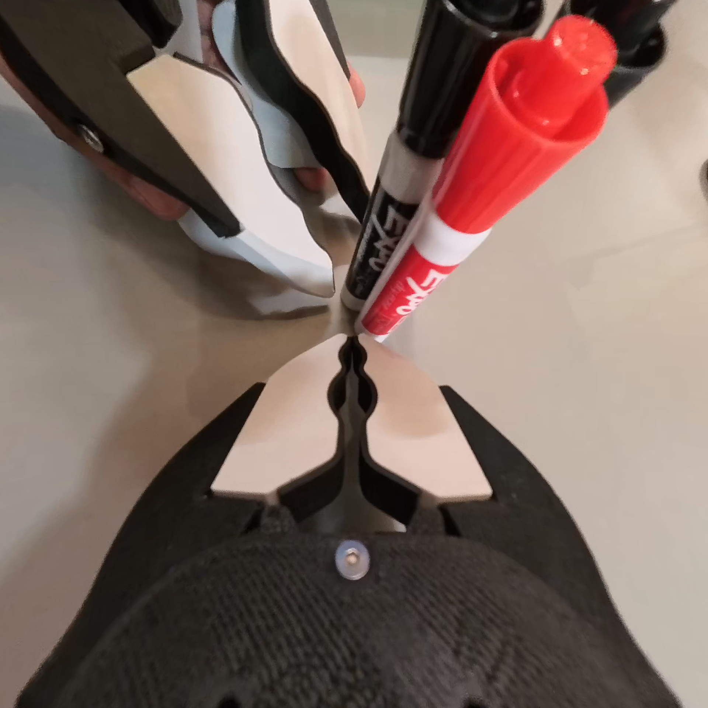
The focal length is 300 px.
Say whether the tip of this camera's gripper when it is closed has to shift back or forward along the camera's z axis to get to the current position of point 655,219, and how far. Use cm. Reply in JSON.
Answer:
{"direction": "forward", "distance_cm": 5.6}

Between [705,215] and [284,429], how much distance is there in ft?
1.050

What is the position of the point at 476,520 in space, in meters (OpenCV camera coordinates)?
(0.025, 0.034, 0.060)

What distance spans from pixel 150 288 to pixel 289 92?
10.1 cm

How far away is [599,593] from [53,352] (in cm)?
19.2

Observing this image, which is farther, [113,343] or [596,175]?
[596,175]

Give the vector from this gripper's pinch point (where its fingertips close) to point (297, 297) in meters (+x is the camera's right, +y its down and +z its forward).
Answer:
(-0.028, -0.022, 0.005)

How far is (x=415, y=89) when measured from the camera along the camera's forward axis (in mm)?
55

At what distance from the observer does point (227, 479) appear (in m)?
0.067

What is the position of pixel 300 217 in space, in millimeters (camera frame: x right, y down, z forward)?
(-20, -51, 110)

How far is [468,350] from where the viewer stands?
0.526 ft

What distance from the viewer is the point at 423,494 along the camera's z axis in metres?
0.065

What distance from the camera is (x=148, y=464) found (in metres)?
0.125

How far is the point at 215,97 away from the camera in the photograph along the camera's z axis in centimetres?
8.3

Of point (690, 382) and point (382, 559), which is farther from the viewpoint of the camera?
point (690, 382)

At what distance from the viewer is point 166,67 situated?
74 millimetres

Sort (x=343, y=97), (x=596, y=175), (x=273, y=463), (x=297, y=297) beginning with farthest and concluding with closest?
(x=596, y=175) > (x=297, y=297) > (x=343, y=97) > (x=273, y=463)

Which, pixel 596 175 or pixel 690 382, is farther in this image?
pixel 596 175

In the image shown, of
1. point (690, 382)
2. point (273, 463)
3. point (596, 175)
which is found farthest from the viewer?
point (596, 175)

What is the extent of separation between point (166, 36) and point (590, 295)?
22.3 centimetres

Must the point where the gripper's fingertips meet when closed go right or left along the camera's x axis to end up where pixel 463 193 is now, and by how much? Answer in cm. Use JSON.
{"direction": "right", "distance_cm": 2.1}

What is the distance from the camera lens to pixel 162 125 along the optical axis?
0.075 metres

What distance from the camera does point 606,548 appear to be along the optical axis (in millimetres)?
150

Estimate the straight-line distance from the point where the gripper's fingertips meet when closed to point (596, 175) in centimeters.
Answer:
20.8

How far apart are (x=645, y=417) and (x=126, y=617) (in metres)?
0.235

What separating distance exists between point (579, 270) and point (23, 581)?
30.4 cm

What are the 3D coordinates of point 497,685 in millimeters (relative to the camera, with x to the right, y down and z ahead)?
(19, 43, 38)
